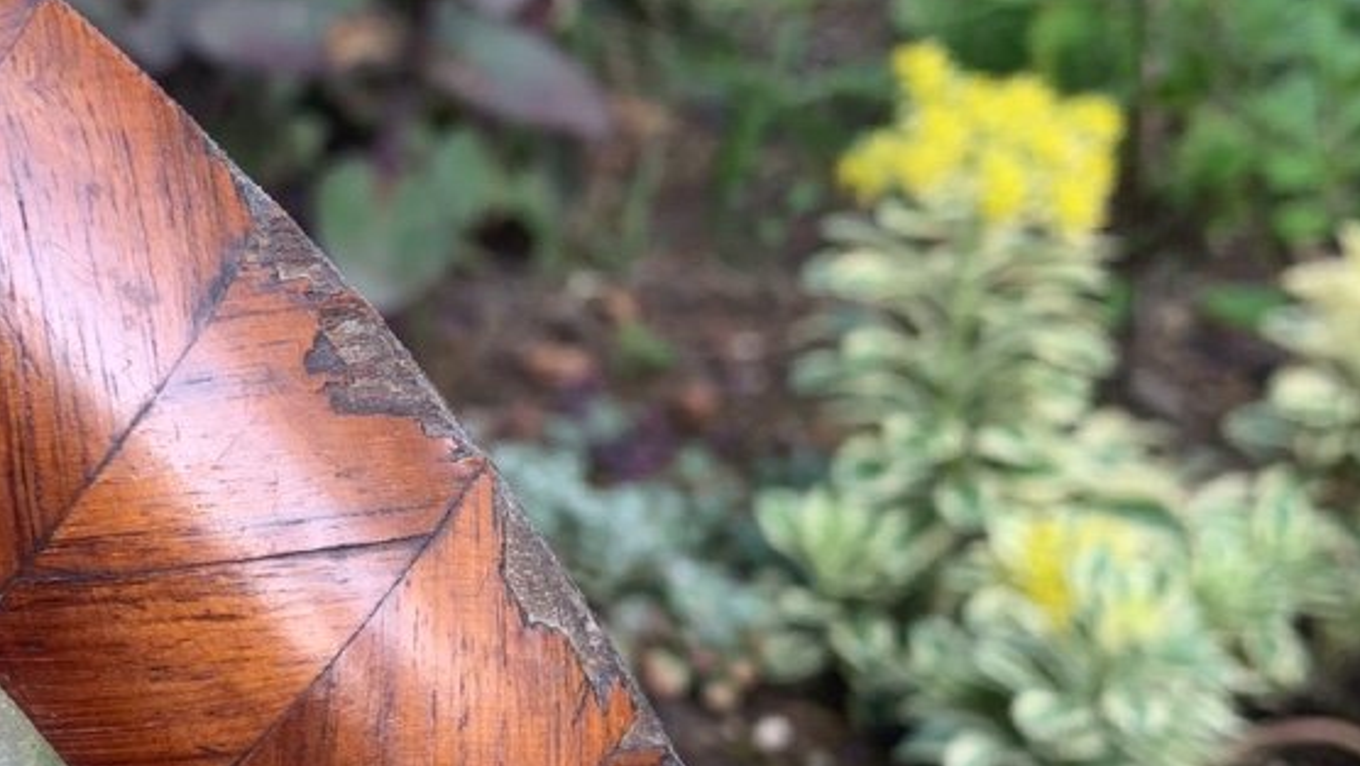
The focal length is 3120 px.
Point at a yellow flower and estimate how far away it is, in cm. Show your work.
Location: (989, 145)
Opposite edges: (872, 130), (1114, 170)
Span in pixels = √((1114 − 872)² + (170 − 130)²) = 245 px
Physical span ≈ 6.3 cm
Depth = focal length × physical span / span in pixels = 3120 × 6.3 / 245 = 80.2 cm
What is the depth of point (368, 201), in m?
0.94
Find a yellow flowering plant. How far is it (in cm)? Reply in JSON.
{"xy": [1072, 502], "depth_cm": 81.9}
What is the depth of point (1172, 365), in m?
0.96
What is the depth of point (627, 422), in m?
0.95
